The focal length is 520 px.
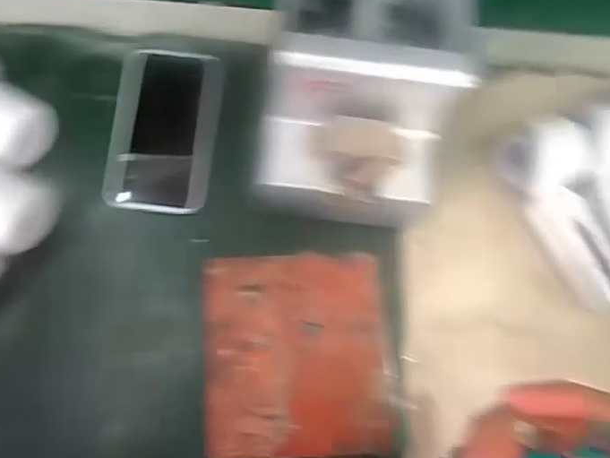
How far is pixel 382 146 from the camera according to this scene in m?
0.364

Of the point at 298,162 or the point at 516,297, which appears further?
the point at 516,297

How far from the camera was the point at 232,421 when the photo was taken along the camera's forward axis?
1.176ft

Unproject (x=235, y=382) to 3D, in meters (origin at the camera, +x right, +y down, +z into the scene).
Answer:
(-0.050, 0.110, 0.366)

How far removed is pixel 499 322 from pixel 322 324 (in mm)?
170

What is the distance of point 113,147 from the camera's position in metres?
0.427

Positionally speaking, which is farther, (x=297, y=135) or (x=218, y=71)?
(x=218, y=71)

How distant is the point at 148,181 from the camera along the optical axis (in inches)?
16.87

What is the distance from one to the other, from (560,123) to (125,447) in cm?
43.4

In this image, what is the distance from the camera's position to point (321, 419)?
36.6 cm

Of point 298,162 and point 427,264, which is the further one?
point 427,264

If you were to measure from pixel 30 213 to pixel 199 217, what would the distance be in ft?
0.430

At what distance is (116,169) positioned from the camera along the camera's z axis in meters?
0.423

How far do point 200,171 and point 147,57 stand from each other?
0.113 meters

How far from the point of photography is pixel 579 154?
0.431 m

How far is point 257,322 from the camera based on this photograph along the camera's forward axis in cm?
37.9

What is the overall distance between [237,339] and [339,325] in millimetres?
77

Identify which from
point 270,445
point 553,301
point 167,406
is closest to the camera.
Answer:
point 270,445

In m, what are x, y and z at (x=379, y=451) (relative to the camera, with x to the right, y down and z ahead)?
(0.052, 0.156, 0.366)

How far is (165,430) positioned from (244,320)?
0.119m

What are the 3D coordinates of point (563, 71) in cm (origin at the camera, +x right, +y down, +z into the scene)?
(23.9, -14.6, 50.1)

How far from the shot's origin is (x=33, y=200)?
38.8 cm

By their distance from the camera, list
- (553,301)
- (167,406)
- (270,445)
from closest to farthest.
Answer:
(270,445) < (167,406) < (553,301)
